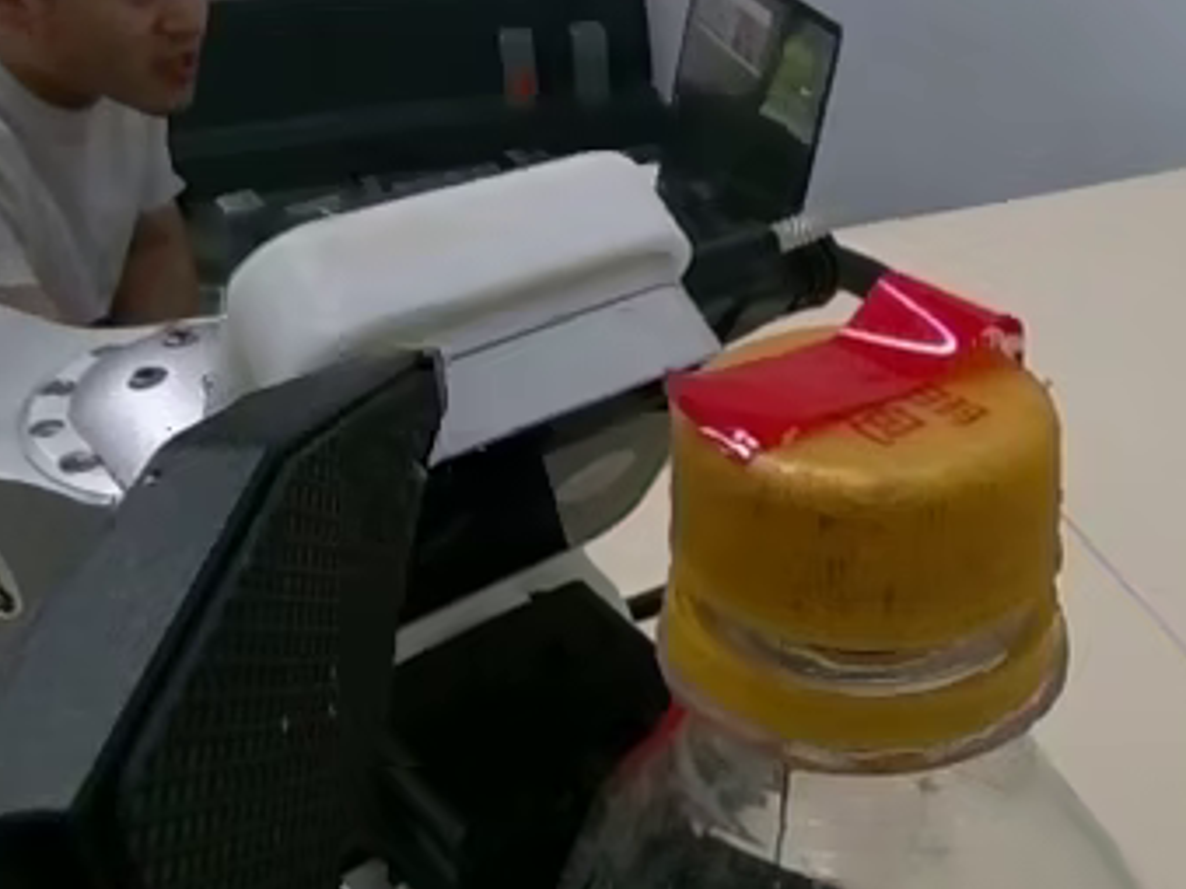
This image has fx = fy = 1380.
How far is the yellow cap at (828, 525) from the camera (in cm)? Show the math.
Real size ≈ 2.7 cm
Edges: (673, 525), (1058, 525)
Apparent size = 1058 − 673 = 385 px
Depth = focal length × real size ÷ apparent size = 1380 × 2.7 ÷ 385 = 9.7 cm
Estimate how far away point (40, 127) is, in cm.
99.3
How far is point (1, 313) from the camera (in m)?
0.225
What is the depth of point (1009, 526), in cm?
9.3
